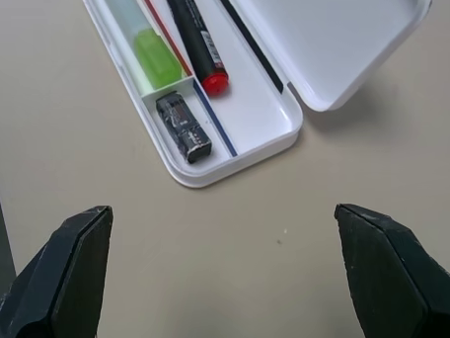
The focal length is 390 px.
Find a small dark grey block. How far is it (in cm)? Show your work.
Position in the image: (184, 127)
Edges: (165, 95), (202, 158)
Apparent size = √((202 - 165)² + (158 - 95)²) = 73 px
Actual size ≈ 4.6 cm
Distance = focal length · actual size / apparent size = 390 · 4.6 / 73 = 24.6 cm
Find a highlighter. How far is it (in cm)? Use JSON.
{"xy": [130, 25], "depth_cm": 26.1}
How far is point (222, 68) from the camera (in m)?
0.241
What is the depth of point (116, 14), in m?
0.268
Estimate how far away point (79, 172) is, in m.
0.235
